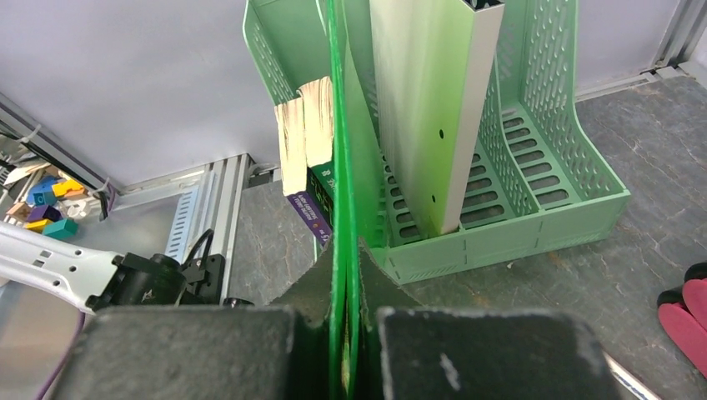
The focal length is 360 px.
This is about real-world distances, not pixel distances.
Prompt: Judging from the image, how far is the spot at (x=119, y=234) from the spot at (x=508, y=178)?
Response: 66.1 cm

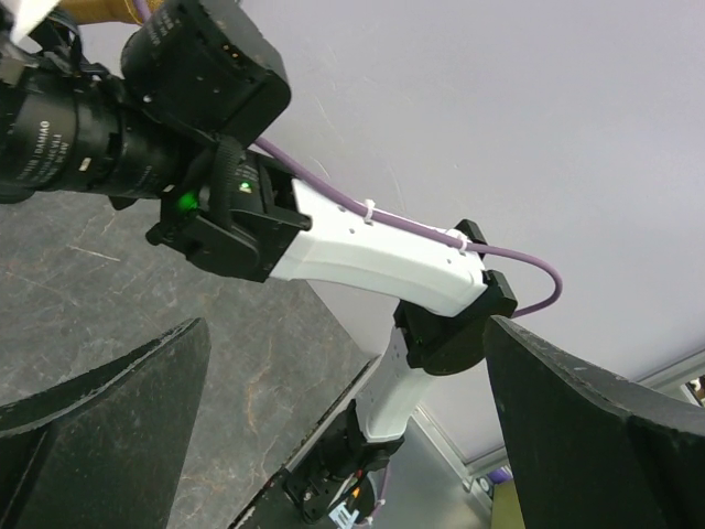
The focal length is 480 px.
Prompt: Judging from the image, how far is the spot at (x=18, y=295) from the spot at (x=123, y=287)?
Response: 13.0 cm

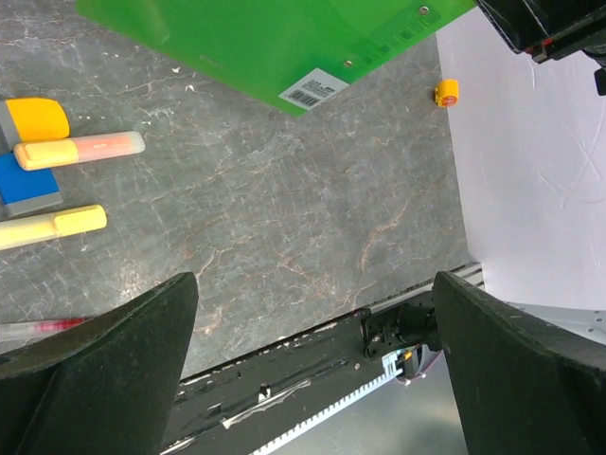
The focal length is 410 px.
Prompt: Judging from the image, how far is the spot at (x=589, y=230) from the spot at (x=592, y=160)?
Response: 12.9 cm

